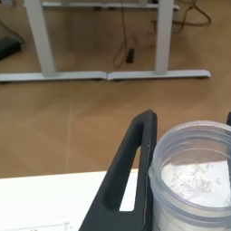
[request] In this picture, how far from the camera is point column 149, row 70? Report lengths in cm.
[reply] 175.4
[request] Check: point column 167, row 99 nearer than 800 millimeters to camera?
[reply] No
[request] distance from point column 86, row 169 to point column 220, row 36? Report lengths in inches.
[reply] 56.8
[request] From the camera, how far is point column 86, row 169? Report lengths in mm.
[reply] 1231
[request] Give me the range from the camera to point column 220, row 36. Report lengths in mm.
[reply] 2060
